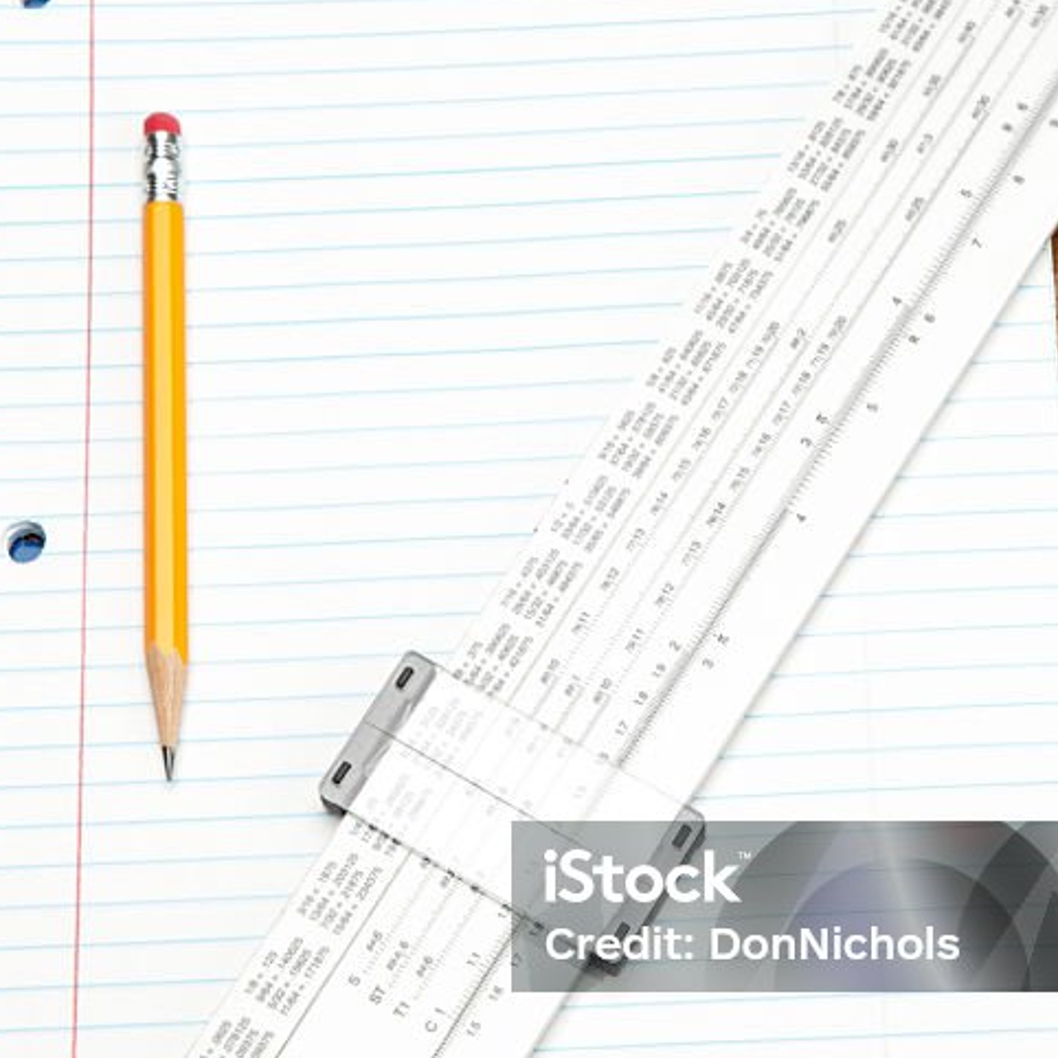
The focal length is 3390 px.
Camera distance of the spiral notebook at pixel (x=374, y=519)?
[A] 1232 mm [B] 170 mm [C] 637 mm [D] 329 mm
C
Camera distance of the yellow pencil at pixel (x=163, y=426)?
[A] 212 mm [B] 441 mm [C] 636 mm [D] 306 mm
C
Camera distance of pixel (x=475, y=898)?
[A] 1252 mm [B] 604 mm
B
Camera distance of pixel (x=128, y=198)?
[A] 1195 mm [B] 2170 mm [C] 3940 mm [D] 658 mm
D
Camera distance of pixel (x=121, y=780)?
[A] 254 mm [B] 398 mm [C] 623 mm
C
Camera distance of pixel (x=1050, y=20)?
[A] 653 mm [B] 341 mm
A
